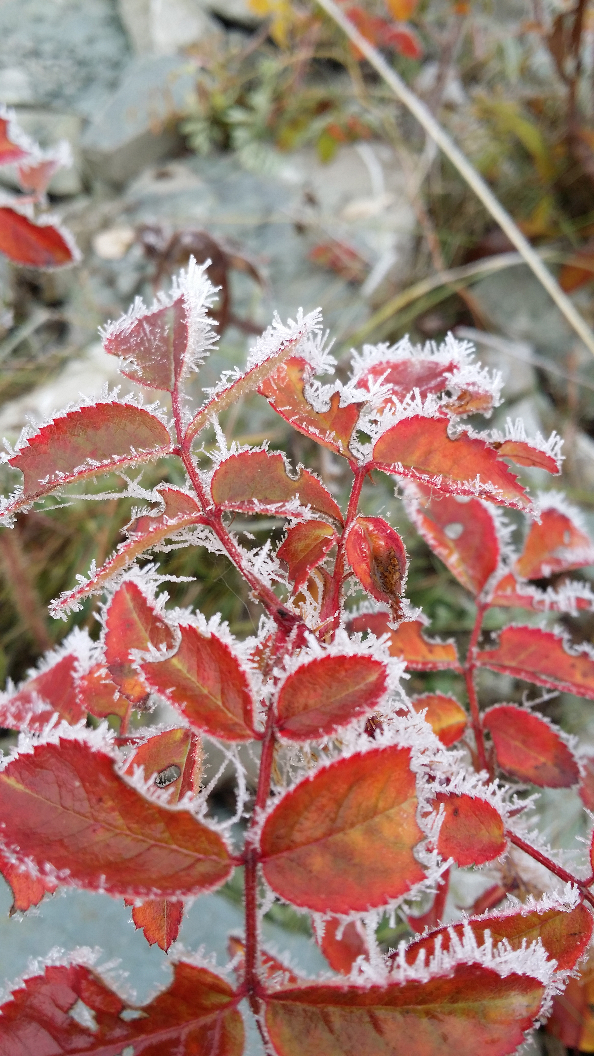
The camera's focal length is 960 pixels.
In terms of distance to the camera, between the red leaf at pixel (345,835) and the red plant stem at pixel (222,530) the larger belongs to the red plant stem.
Of the point at (552,540) and the point at (389,810), the one in front from the camera's view is the point at (389,810).
The estimated depth of the point at (170,368) from the camera is 150 millimetres.
Going straight from the red leaf at pixel (345,835) to the red plant stem at pixel (222,530) covers 49 millimetres.
From the look of it, the point at (171,887) is 125 millimetres from the camera.
The point at (170,368) and the point at (389,810) are 73 millimetres apart.
